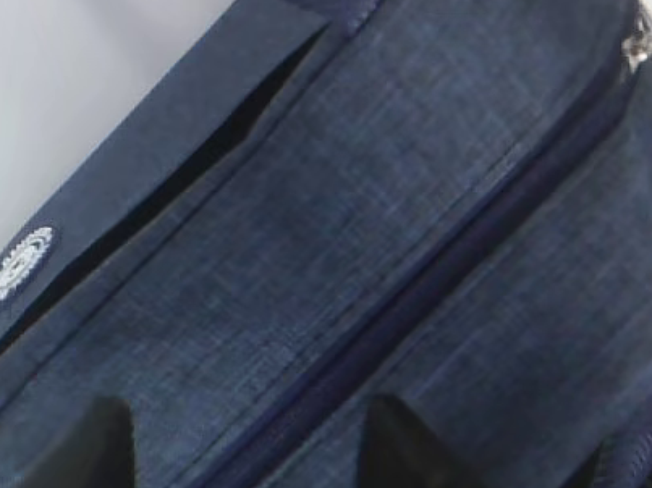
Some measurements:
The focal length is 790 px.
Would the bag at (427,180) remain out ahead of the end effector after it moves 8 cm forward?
no

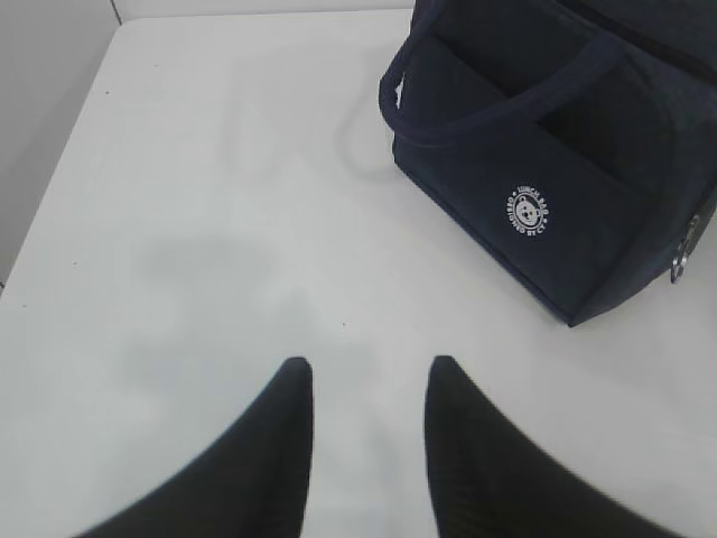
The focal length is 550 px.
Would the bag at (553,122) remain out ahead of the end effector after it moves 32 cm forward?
no

